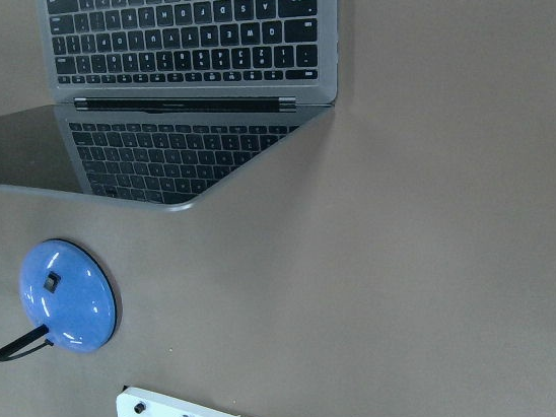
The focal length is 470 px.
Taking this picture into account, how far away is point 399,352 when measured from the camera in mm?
403

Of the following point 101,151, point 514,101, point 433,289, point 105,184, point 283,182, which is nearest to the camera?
point 105,184

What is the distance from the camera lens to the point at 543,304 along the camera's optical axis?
0.34 meters

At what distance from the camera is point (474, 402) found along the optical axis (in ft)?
1.27

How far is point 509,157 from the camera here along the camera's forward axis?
32.5 cm

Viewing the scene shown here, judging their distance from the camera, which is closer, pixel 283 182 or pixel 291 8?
pixel 291 8

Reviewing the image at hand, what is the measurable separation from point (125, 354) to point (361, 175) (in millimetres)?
359

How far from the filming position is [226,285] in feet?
1.51

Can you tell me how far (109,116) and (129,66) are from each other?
57 mm

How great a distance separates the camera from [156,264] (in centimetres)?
49.2

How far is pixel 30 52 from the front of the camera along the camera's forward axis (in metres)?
0.48

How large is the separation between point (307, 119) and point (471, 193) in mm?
134

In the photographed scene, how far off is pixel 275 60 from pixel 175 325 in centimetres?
29.7

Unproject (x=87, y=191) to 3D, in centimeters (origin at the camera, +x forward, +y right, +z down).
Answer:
(21.3, -8.6, -0.8)

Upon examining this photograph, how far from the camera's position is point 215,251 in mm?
455

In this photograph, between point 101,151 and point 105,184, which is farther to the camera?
point 101,151

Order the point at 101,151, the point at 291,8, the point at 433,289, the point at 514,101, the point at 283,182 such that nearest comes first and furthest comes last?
1. the point at 101,151
2. the point at 514,101
3. the point at 291,8
4. the point at 433,289
5. the point at 283,182

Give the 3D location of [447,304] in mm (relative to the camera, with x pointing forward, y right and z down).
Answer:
(373, 136, 77)

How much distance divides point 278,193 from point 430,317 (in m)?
0.16

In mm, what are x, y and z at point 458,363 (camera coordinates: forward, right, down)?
(383, 147, 127)

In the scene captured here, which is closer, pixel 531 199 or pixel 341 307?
pixel 531 199

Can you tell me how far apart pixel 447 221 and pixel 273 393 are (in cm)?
24.9

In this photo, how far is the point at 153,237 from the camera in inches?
19.06
